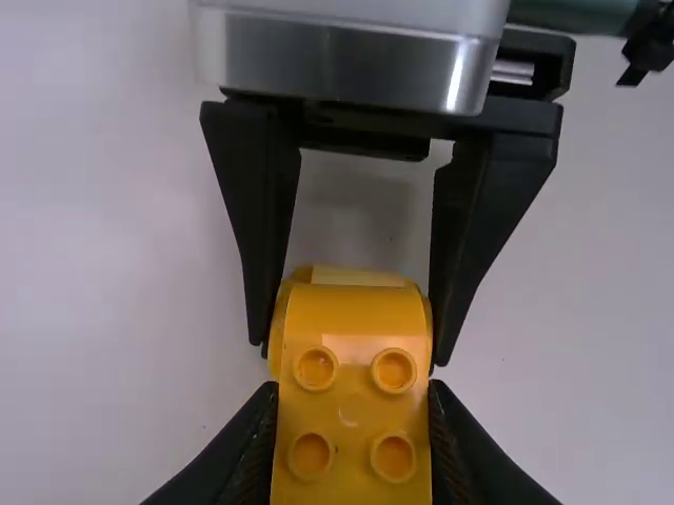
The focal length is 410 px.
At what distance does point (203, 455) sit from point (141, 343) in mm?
118

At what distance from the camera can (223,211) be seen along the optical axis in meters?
0.187

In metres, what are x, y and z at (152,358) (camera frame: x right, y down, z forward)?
(-0.076, 0.040, 0.160)

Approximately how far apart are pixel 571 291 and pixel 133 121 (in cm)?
22.4

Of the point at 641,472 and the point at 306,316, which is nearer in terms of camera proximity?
the point at 306,316

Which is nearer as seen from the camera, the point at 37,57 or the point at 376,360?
the point at 376,360

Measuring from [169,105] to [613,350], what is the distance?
0.238 metres

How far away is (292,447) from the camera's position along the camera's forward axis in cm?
8.4

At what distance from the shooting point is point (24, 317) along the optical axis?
16.3 cm

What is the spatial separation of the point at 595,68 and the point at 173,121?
24.0cm

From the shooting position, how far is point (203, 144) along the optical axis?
200mm

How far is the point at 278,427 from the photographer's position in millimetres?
87

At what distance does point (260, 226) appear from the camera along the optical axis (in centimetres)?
12.4

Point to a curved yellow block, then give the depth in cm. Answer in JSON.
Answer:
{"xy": [357, 411], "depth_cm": 8.8}

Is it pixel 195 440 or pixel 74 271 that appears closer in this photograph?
pixel 195 440

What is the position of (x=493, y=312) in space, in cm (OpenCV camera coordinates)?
(6.4, 2.4, 17.8)

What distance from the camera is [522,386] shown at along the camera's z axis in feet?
0.546

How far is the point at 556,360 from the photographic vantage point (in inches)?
6.76
